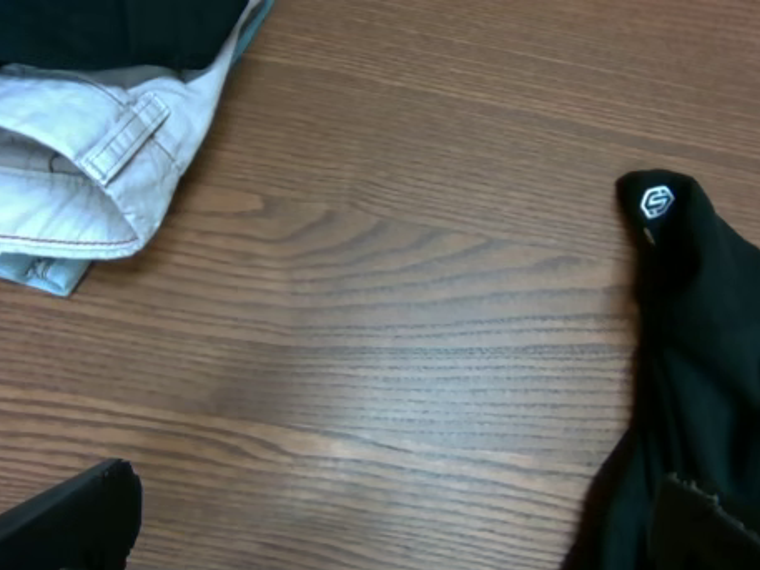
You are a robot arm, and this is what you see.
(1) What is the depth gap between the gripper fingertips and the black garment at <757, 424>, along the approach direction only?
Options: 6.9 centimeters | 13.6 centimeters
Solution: 13.6 centimeters
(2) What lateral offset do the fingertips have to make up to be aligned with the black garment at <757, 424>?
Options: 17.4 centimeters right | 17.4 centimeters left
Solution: 17.4 centimeters right
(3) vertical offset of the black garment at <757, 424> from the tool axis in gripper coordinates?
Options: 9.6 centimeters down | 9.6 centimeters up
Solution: 9.6 centimeters down
